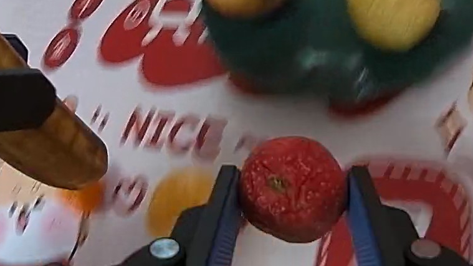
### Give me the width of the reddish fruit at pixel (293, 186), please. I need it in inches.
1.2 inches

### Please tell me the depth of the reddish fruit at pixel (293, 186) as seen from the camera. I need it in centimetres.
10.5 centimetres

